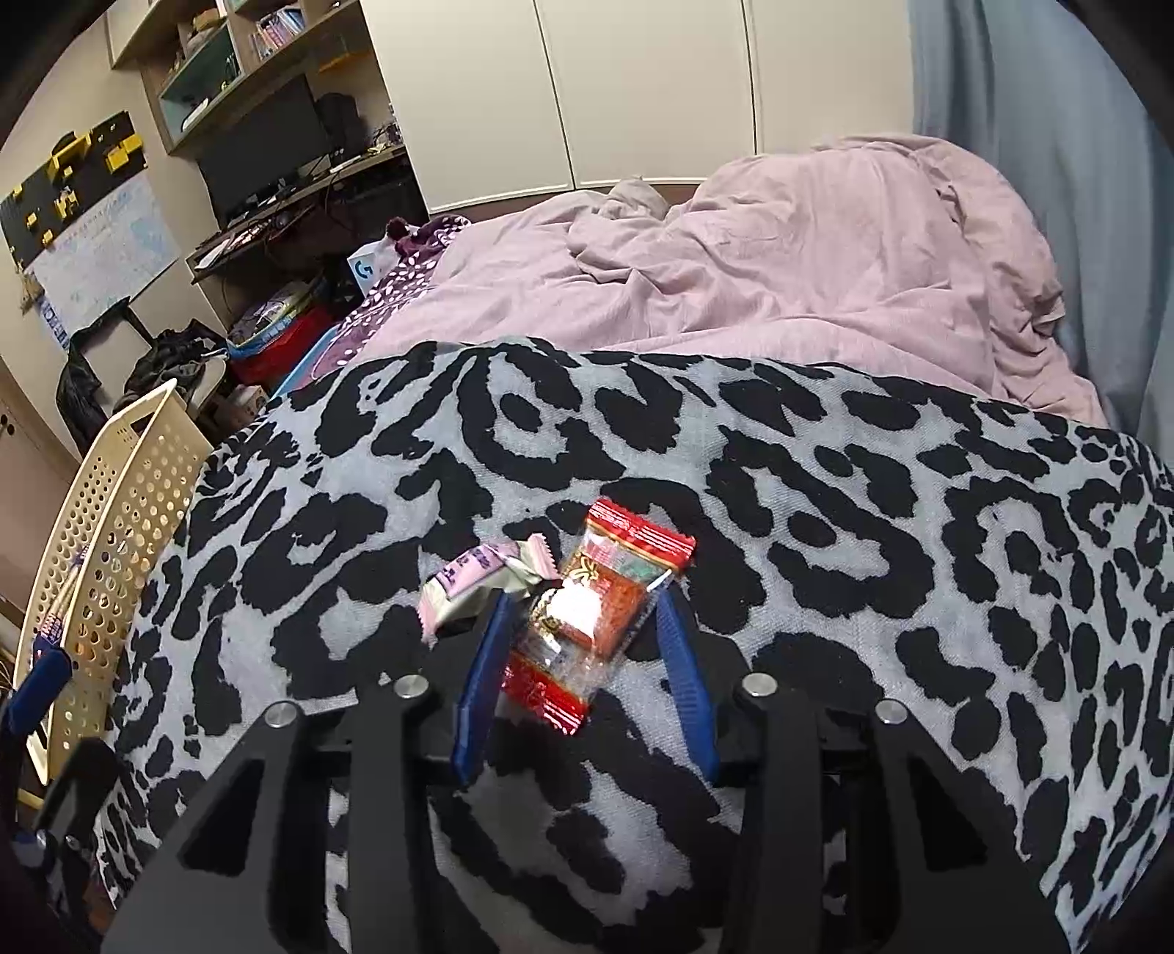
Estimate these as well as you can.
### Do you know how wide the red snack packet is in mm? Number only.
26

